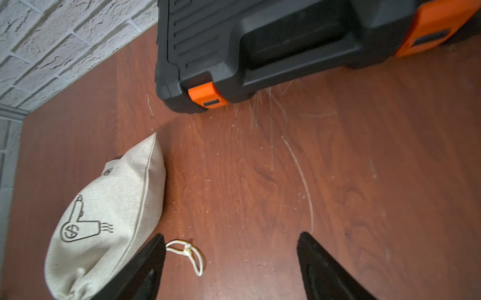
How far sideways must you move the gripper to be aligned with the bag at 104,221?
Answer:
Left: 18.7cm
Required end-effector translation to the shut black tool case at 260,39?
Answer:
Right: 2.9cm; up: 10.5cm; forward: 16.2cm
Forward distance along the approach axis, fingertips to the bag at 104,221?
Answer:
10.8cm
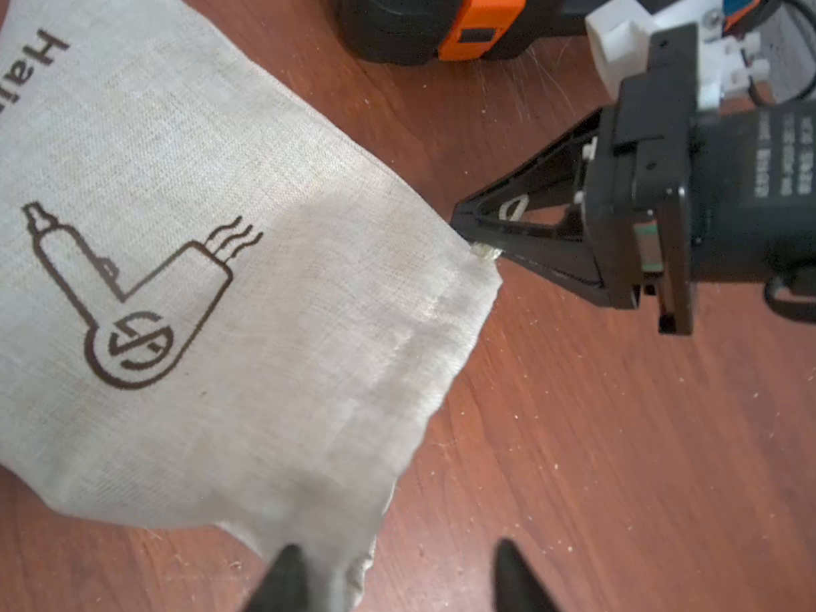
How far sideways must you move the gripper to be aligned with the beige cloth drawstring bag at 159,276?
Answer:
Left: 9.6cm
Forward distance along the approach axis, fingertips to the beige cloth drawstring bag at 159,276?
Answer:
9.9cm
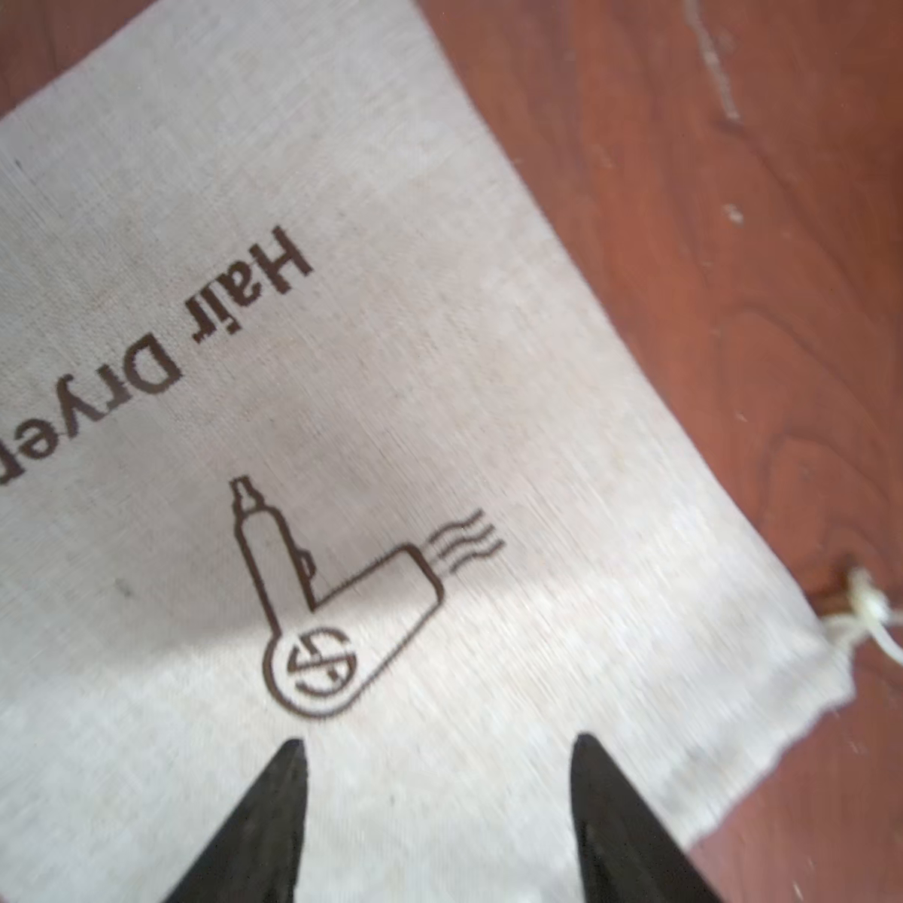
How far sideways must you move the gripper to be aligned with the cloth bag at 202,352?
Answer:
Left: 6.3cm
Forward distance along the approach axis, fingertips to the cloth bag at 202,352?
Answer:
6.6cm
